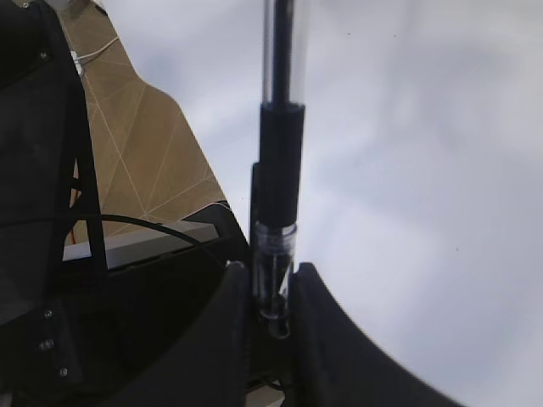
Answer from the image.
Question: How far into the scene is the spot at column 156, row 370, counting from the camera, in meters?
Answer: 0.069 m

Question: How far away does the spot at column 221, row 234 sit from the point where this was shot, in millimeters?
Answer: 1028 mm

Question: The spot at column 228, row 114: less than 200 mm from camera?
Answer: No

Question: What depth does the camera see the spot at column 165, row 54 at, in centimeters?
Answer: 43.8 cm

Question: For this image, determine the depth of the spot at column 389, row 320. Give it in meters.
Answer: 0.334 m

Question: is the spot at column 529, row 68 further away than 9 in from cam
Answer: Yes

